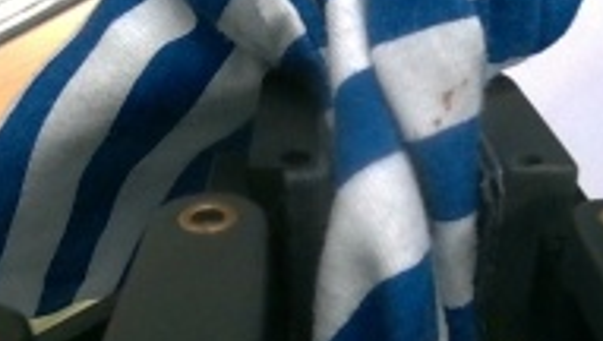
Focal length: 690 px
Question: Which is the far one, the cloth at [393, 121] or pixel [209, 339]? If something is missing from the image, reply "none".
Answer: The cloth at [393, 121].

